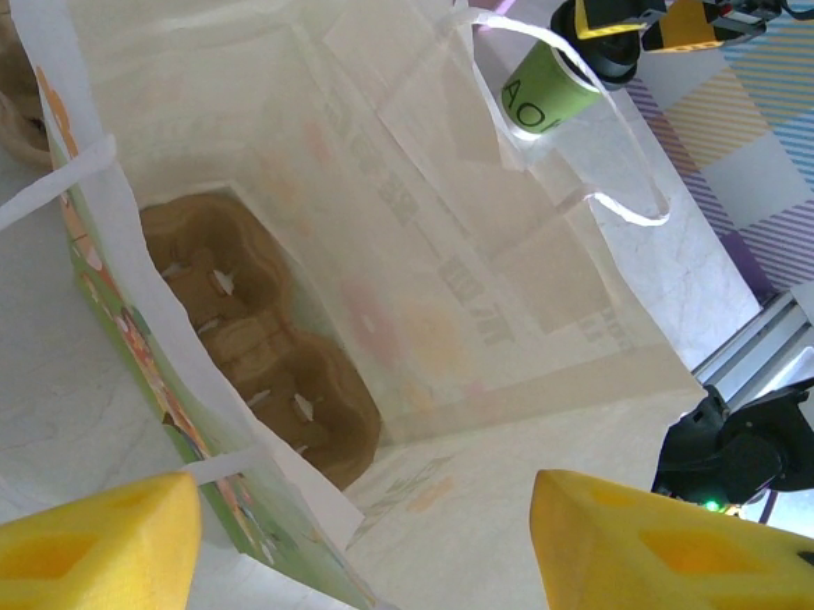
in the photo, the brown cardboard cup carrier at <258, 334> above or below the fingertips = above
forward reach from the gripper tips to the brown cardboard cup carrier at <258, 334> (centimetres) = 23.4
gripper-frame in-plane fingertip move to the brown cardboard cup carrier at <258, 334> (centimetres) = left: 6.5, down: 10.4
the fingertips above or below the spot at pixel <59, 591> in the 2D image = above
